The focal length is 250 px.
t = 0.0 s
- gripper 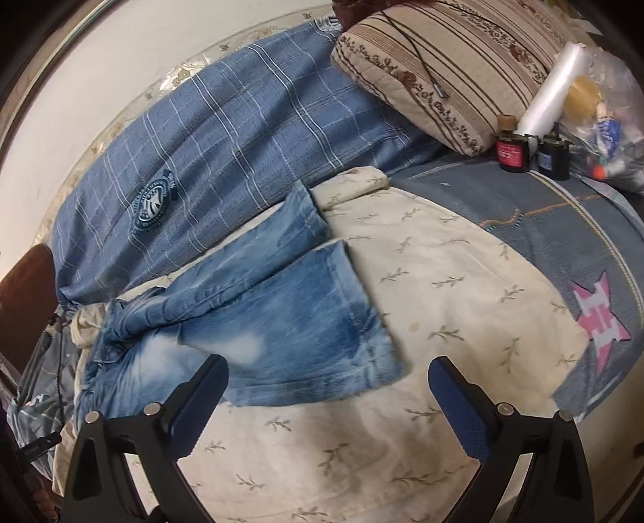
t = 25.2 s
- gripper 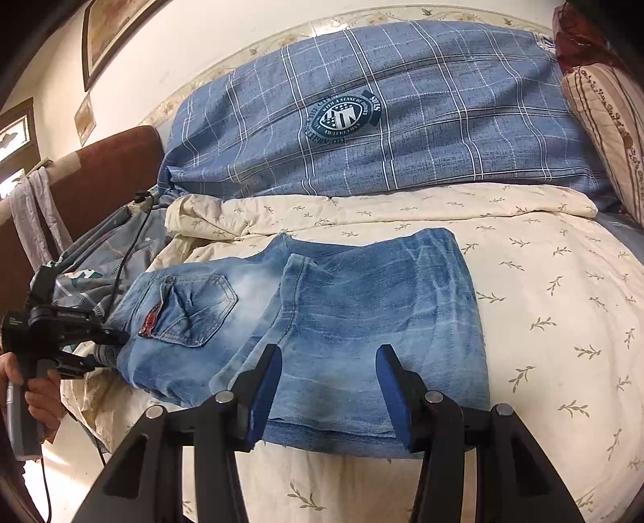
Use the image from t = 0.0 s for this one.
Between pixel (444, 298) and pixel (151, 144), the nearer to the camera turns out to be pixel (444, 298).
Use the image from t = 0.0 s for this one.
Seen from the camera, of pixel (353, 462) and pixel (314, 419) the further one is pixel (314, 419).
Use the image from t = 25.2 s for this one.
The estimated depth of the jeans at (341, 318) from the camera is 8 inches.
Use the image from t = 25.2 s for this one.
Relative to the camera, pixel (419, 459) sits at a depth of 4 inches.
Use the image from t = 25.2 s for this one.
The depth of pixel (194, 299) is 10 inches.
